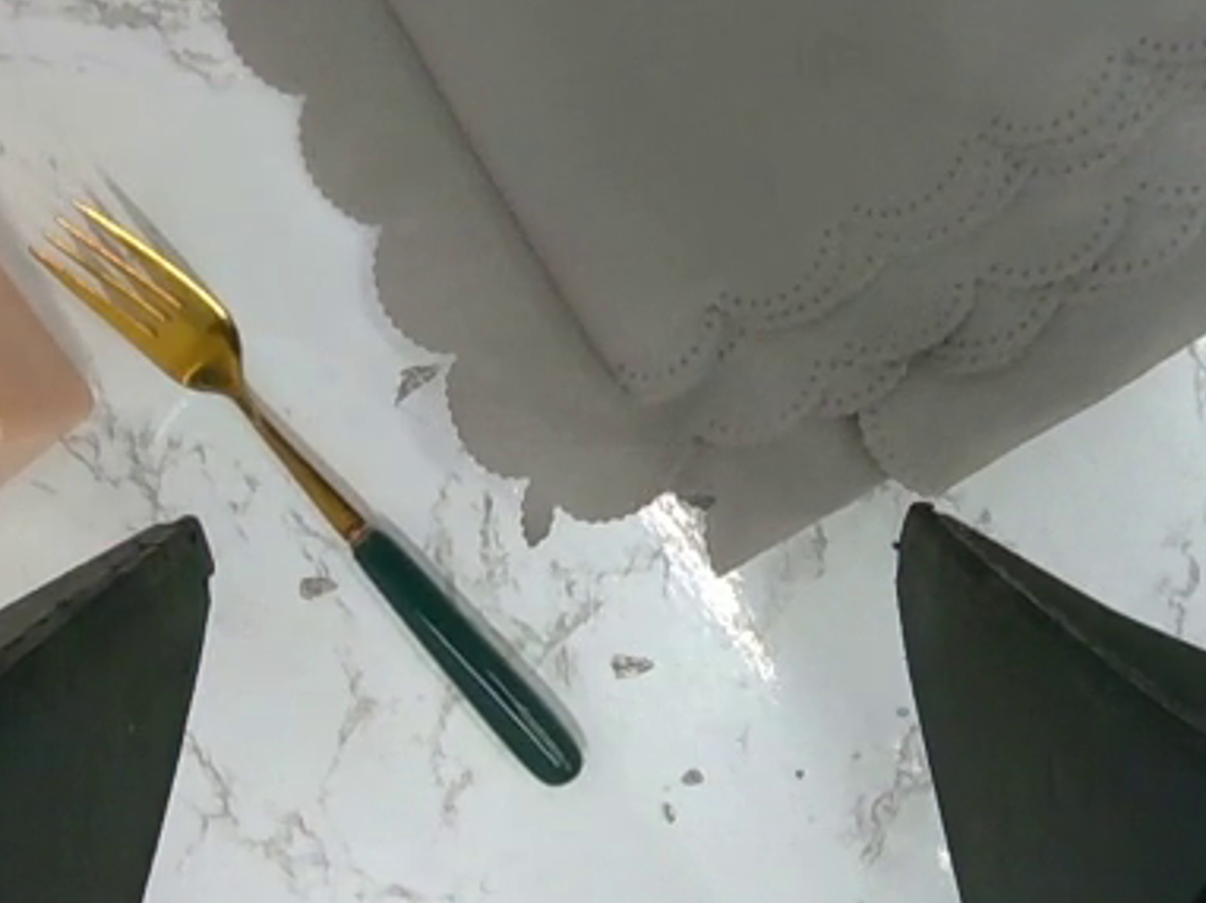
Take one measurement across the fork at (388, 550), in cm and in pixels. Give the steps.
Physical size ≈ 19.3 cm
Edges: (68, 217), (582, 752)
Apparent size = √((582 − 68)² + (752 − 217)²) = 742 px
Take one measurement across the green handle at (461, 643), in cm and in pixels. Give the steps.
Physical size ≈ 8.1 cm
Edges: (365, 534), (575, 774)
Apparent size = √((575 − 365)² + (774 − 534)²) = 319 px
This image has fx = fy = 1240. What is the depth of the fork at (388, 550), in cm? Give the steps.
Depth = focal length × physical size ÷ apparent size = 1240 × 19.3 ÷ 742 = 32.3 cm
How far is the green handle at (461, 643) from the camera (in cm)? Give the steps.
Depth = focal length × physical size ÷ apparent size = 1240 × 8.1 ÷ 319 = 31.5 cm
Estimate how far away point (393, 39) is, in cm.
30.1
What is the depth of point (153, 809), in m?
0.131
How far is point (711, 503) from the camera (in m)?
0.295
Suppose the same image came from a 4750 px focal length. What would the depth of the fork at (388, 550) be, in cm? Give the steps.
Depth = focal length × physical size ÷ apparent size = 4750 × 19.3 ÷ 742 = 123.6 cm
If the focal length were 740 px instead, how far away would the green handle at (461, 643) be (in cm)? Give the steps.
Depth = focal length × physical size ÷ apparent size = 740 × 8.1 ÷ 319 = 18.8 cm
